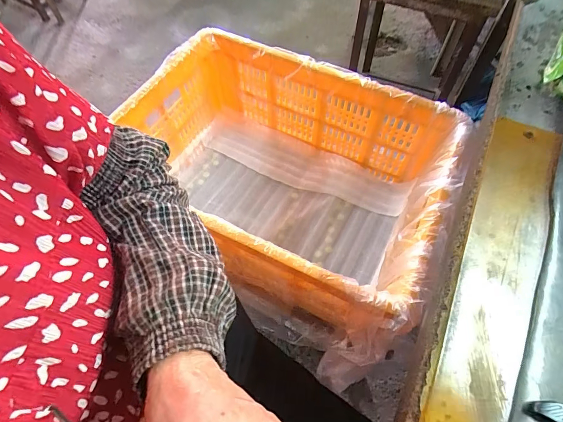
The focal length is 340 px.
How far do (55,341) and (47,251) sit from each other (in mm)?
51

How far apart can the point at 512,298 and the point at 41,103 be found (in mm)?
327

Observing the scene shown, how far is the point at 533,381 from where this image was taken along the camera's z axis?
0.199m

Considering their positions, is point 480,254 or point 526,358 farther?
point 480,254

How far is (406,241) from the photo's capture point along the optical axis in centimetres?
43.6

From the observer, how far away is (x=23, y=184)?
0.632 feet

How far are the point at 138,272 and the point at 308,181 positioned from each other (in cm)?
49.0

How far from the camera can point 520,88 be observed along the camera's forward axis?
1.107 feet

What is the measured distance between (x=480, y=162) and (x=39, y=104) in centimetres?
33.2

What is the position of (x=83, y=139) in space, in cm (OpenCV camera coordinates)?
(-13.8, -5.0, 24.0)

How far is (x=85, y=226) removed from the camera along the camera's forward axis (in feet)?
0.766

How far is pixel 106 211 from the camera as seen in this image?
0.272 m

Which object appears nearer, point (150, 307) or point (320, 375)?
point (150, 307)

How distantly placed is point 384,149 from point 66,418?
594mm

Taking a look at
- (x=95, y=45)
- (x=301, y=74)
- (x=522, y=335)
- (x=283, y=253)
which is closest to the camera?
(x=522, y=335)

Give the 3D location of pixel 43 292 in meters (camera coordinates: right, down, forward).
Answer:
(-0.130, 0.045, 0.190)

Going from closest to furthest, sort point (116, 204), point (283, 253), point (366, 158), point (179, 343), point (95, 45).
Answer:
1. point (179, 343)
2. point (116, 204)
3. point (283, 253)
4. point (366, 158)
5. point (95, 45)

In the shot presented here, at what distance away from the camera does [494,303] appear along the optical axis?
0.735 ft

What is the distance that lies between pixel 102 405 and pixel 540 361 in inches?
11.44

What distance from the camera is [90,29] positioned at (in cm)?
182.0

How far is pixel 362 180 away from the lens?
2.266ft

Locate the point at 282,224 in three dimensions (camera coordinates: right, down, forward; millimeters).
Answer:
(3, 26, 650)

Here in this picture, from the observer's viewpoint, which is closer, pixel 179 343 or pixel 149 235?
pixel 179 343
